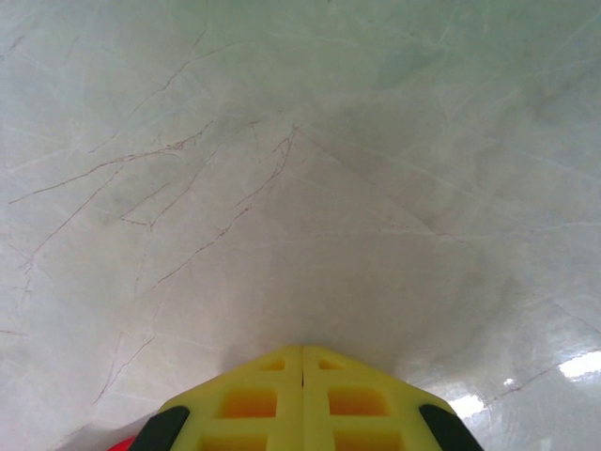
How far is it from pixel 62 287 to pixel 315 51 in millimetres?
93

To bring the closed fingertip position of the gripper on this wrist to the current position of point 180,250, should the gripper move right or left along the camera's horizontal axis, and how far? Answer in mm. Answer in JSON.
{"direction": "left", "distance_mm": 31}

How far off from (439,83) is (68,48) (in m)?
0.088

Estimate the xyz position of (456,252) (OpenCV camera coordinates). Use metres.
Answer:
(0.036, 0.006, 0.083)

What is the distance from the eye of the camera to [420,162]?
0.080 m

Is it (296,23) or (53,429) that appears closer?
(296,23)

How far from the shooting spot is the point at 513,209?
79 millimetres

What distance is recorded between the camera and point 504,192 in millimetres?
78

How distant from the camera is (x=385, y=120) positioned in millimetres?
80

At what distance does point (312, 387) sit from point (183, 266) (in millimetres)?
46

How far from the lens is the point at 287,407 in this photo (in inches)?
2.48

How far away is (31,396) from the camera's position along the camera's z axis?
4.48 inches

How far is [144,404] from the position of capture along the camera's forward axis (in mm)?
106

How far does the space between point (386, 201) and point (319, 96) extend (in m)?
0.028

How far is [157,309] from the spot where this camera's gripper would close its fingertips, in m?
0.042

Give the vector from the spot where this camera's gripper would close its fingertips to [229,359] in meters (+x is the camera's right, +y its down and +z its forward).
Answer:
(-0.019, 0.000, 0.006)

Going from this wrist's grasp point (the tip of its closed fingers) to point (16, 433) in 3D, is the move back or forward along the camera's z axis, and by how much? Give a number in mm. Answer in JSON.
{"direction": "forward", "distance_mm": 25}

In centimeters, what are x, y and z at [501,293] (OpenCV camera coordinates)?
(4.6, 1.5, 8.2)

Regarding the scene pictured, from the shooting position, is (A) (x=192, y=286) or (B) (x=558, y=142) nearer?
(B) (x=558, y=142)

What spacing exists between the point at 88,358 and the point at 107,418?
2.0cm

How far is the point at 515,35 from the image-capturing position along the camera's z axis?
0.237 feet

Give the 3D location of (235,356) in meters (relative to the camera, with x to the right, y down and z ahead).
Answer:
(-0.016, 0.034, 0.098)

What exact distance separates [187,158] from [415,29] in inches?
2.29

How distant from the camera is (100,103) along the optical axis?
91mm
